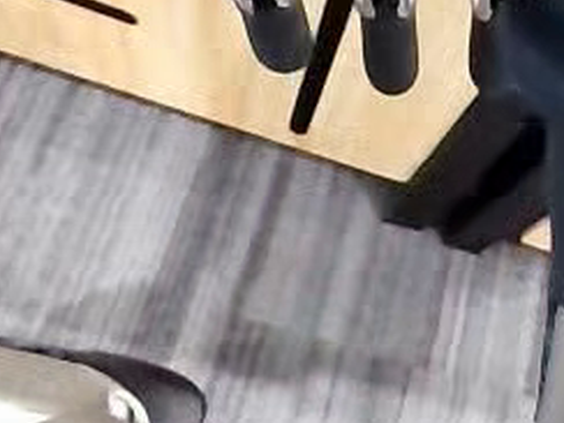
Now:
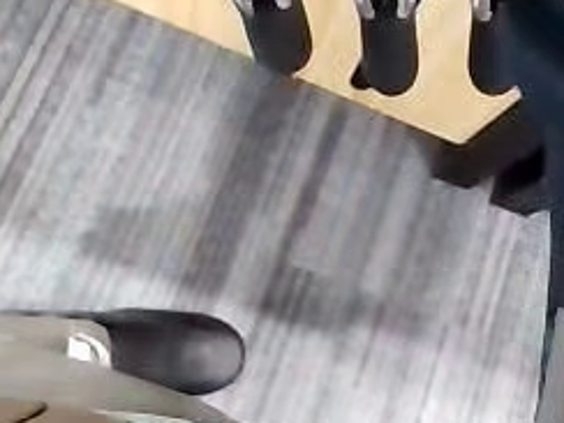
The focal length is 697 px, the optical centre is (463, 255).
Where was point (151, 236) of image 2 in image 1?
[97, 299]
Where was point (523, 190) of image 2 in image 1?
[473, 226]
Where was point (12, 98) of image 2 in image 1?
out of view
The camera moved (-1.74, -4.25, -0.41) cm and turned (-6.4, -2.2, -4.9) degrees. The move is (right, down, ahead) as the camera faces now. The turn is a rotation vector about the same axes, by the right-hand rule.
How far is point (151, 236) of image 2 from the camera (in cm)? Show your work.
Match in image 1: (97, 299)
Lens distortion: small
With the camera's turn undone = (97, 299) rotated by (6.4, 2.2, 4.9) degrees = (131, 191)
Disparity in y = 191 − 236 = -45 px
Pixels from centre = 191 − 255 = -64 px
Depth = (focal length × move down − pixels from centre × move ahead) / disparity = (697 × (-4.25) − (-64) × (-0.41)) / (-45) = (-2962.25 − 26.24) / (-45) = -2988.49 / (-45) = 66.4 cm
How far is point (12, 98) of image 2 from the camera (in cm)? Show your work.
Match in image 1: out of view, so can't triangulate
Depth ≈ 66.5 cm
